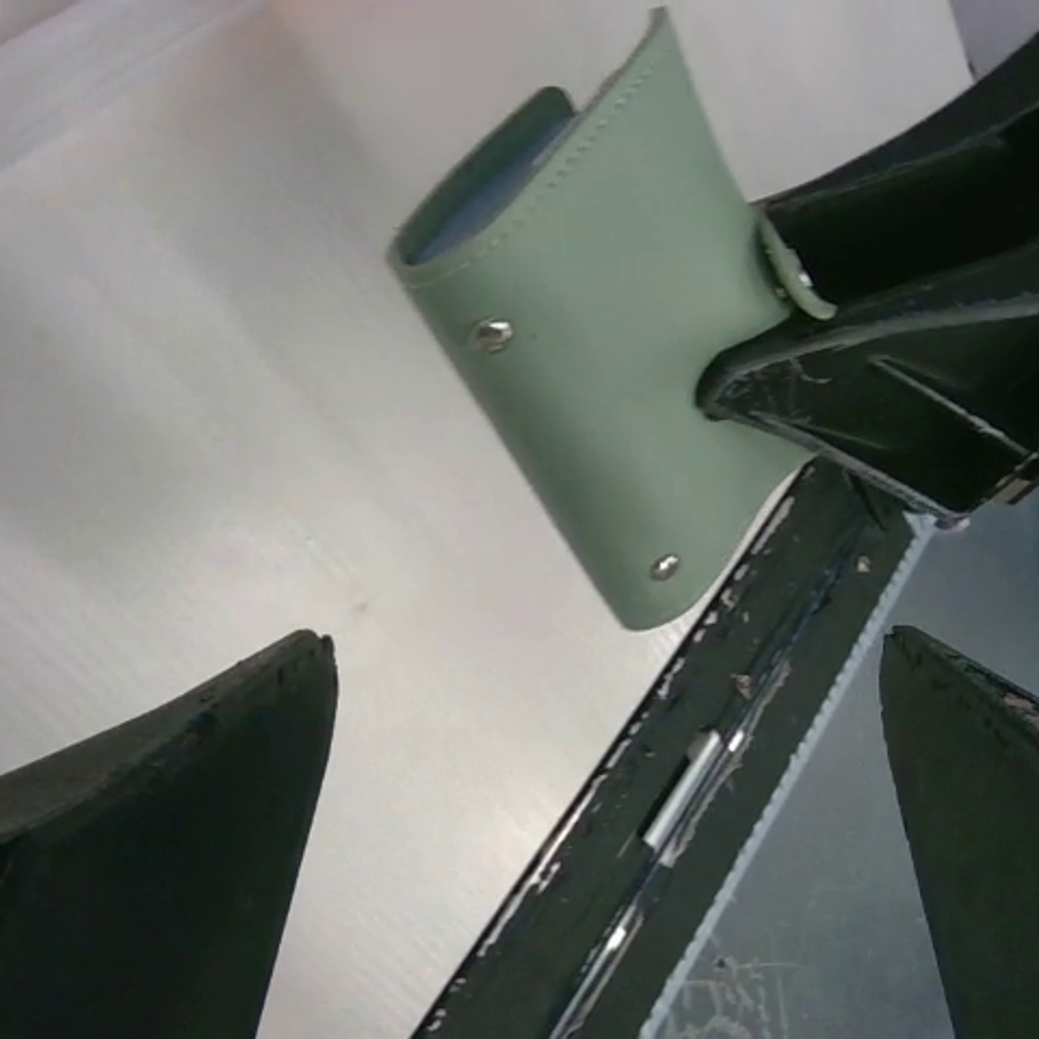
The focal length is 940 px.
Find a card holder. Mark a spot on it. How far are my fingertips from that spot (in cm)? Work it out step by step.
Where the fingertips would meet: pixel (602, 639), depth ≈ 14.9 cm
Card holder: pixel (576, 258), depth ≈ 16.2 cm
Ahead = object depth - fingertip depth = 16.2 - 14.9 = 1.3 cm
Right of the fingertips ≈ -0.5 cm
Down from the fingertips ≈ -6.4 cm
Total distance = sqrt(ahead^2 + right^2 + down^2) = sqrt(1.3^2 + (-0.5)^2 + (-6.4)^2) = 6.5 cm
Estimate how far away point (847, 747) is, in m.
0.583
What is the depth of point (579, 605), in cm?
42.9
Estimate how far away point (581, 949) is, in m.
0.431
